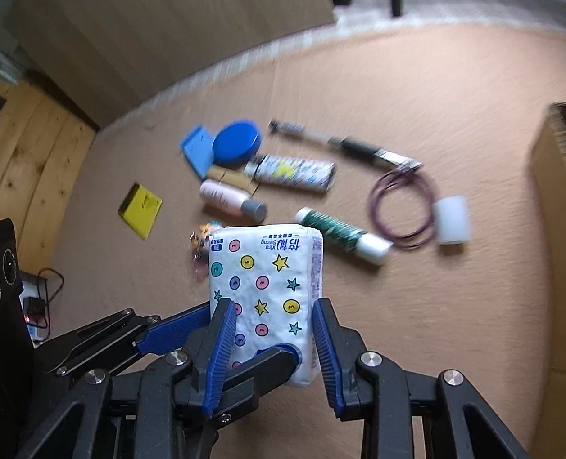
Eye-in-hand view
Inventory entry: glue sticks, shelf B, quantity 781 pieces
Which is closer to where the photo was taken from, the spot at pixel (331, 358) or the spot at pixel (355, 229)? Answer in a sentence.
Depth-wise, of the spot at pixel (331, 358) and the spot at pixel (355, 229), the nearer is the spot at pixel (331, 358).
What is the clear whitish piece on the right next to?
It is next to the dark purple loop of cord or bands.
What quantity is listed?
781 pieces
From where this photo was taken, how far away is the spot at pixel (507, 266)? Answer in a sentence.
Measured from the camera, the spot at pixel (507, 266) is 13.8 cm away.
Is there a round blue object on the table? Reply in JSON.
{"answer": "yes"}
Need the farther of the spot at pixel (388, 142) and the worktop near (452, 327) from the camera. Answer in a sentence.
Out of the spot at pixel (388, 142) and the worktop near (452, 327), the one further from the camera is the spot at pixel (388, 142).
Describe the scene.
A black robotic gripper with blue parts is at a small white packet patterned with colourful stars and smiley faces. Behind it, small items are scattered on a brown surface, including green and white tubes, a round blue object, a yellow piece and a purple loop. Part of a cardboard-coloured object is visible at the right edge.
